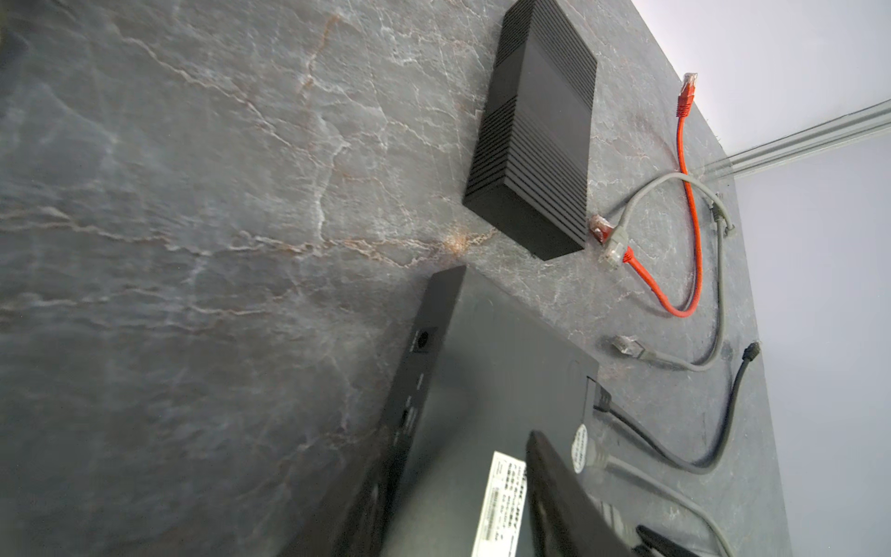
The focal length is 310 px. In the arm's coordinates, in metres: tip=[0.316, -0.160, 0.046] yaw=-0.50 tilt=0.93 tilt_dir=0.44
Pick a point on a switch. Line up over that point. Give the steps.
Switch: at (481, 385)
Spot straight below the gripper: (433, 450)
Offset right in the image: about 0.021 m
Offset up in the image: about 0.017 m
Image right, in the arm's axes = (cos(yaw), sin(yaw)) = (cos(-0.50), sin(-0.50)) = (0.878, -0.479)
Image up, in the arm's axes = (-sin(yaw), cos(yaw)) = (0.479, 0.878)
Move = offset right * image right + offset up * image up = 0.021 * (0.878, -0.479) + 0.017 * (0.479, 0.878) = (0.027, 0.005) m
Goal = tip + move = (0.316, -0.160) + (0.027, 0.005) = (0.343, -0.155) m
Distance to move = sqrt(0.027^2 + 0.005^2) = 0.027 m
Already lined up (within 0.02 m)? 0.027 >= 0.02, so no
